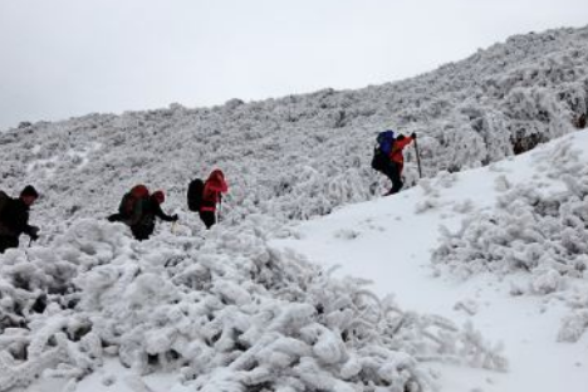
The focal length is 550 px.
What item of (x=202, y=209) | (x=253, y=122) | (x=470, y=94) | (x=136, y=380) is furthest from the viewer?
(x=253, y=122)

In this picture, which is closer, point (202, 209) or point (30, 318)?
point (30, 318)

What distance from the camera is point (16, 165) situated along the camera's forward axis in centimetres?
2673

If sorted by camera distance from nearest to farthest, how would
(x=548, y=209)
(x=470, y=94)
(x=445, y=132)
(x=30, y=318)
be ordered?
(x=30, y=318)
(x=548, y=209)
(x=445, y=132)
(x=470, y=94)

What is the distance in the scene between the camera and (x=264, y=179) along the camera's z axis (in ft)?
64.8

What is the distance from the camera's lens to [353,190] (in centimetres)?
1696

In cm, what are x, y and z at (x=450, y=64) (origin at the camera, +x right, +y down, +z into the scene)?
(836, -701, 3011)

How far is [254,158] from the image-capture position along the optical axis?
22.8 meters

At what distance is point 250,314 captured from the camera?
181 inches

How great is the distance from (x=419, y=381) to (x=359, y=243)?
6340 mm

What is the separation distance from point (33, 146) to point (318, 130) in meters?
15.7

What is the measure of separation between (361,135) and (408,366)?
57.4 feet

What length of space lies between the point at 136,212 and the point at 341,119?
16732 mm

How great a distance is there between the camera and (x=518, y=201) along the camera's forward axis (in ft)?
30.1

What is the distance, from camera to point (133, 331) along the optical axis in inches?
179

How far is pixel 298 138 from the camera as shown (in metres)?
24.2

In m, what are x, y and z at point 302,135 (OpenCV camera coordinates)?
(0.35, -2.69, 24.66)

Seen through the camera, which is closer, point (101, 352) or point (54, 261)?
point (101, 352)

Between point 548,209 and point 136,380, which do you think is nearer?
point 136,380

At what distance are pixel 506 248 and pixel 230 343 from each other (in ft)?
17.5

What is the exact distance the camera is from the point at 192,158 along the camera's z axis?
23977 mm

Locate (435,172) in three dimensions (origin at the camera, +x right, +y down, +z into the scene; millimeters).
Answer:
(4303, -701, 17014)

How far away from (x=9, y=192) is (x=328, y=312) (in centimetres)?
2246
